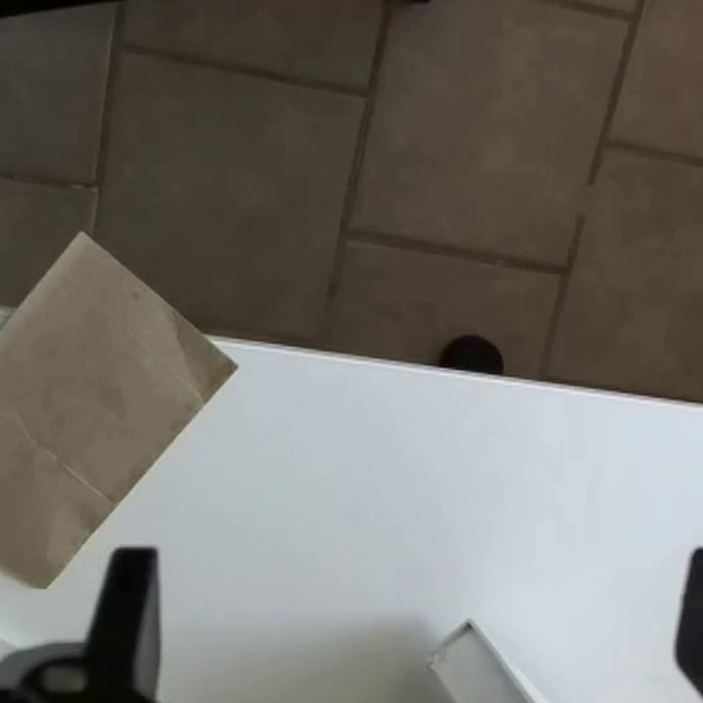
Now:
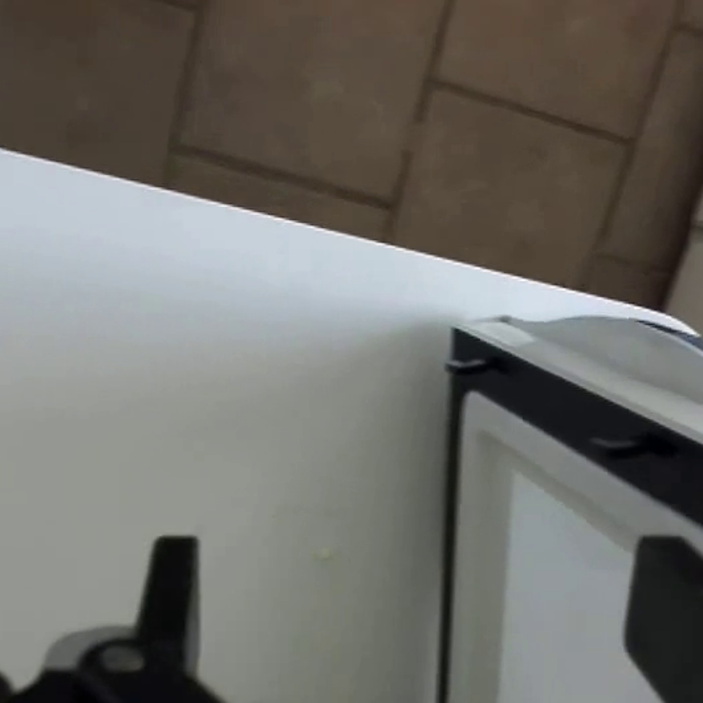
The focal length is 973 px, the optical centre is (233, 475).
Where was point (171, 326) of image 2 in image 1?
[507, 513]
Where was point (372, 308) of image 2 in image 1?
out of view
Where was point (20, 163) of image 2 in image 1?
[364, 371]
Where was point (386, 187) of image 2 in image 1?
[560, 254]
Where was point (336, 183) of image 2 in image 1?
[509, 254]
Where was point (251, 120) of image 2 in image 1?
[423, 198]
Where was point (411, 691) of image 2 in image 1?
out of view
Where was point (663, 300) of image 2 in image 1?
out of view
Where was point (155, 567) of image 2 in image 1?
on the gripper
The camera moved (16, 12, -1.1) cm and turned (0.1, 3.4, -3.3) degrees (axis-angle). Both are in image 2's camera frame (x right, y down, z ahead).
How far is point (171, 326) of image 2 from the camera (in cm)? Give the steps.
Same point in image 1: (507, 513)
Lens distortion: small
Corrected for the turn = (507, 513) rotated by (-0.1, -3.4, 3.3) degrees = (443, 528)
Disparity in x = 443 − 171 = 272 px
Pixels from centre = 443 − 233 = 210 px
Depth = (focal length × move right − pixels from centre × move ahead) / disparity = (973 × 16 − 210 × (-1.1)) / 272 = (15568 − (-231)) / 272 = 15799 / 272 = 58.1 cm
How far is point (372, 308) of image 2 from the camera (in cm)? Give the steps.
Same point in image 1: out of view, so can't triangulate
Estimated depth ≈ 59.5 cm
